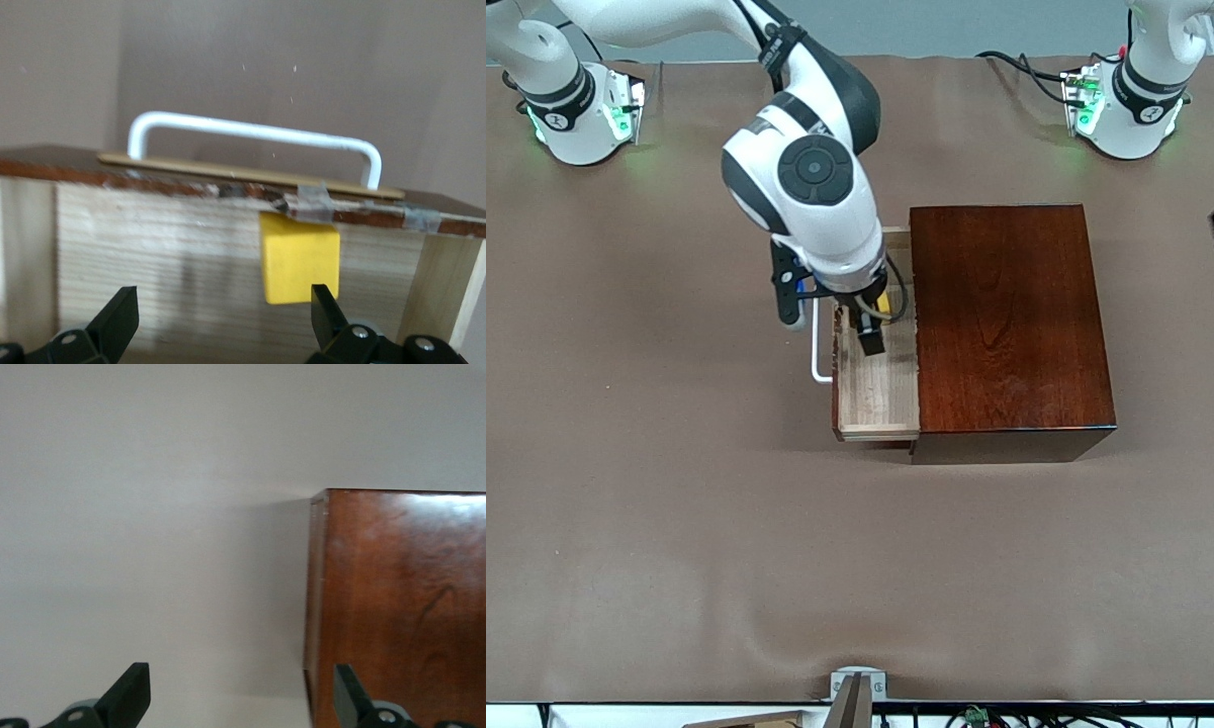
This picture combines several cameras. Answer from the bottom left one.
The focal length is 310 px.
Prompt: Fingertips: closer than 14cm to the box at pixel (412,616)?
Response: No

